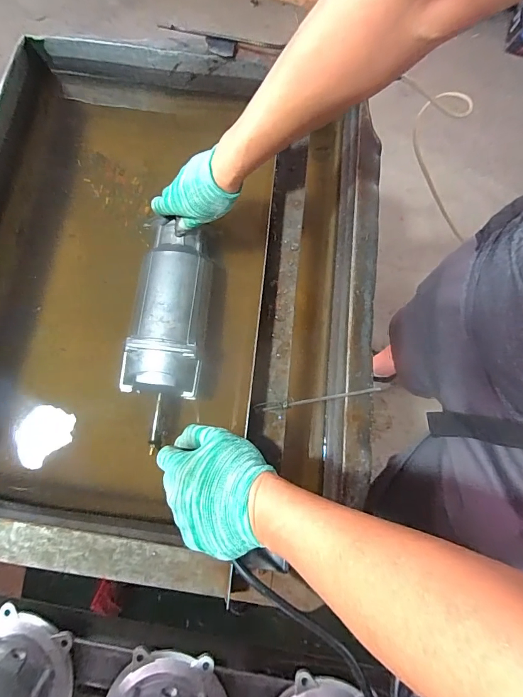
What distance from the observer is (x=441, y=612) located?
19.2cm

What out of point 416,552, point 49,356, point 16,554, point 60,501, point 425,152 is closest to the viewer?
point 416,552

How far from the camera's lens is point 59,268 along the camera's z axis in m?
0.605

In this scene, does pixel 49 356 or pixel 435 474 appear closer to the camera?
pixel 435 474

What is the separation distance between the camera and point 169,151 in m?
0.667

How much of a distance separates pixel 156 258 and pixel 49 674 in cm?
50.7

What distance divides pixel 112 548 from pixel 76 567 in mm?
41

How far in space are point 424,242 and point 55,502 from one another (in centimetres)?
146.9

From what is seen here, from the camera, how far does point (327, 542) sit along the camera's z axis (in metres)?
0.263

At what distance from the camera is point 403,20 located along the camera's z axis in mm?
283

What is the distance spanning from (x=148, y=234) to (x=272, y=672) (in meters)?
0.636

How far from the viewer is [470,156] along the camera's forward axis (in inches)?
62.59

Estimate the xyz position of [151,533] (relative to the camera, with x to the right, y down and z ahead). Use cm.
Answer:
(-13.6, 21.4, 42.9)

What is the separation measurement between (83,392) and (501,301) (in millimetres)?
592

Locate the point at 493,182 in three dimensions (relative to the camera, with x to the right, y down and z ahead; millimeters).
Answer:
(942, -712, 1612)

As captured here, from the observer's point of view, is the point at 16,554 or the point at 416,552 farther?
the point at 16,554

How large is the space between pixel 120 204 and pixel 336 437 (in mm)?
551

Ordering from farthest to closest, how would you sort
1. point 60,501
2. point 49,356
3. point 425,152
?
1. point 425,152
2. point 49,356
3. point 60,501

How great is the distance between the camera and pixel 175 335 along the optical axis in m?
0.535

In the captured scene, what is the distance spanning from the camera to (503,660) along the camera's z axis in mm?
168

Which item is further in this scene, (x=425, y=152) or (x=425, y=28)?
(x=425, y=152)

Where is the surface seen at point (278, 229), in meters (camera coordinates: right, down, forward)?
(0.017, -0.168, 0.494)

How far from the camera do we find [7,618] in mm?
358
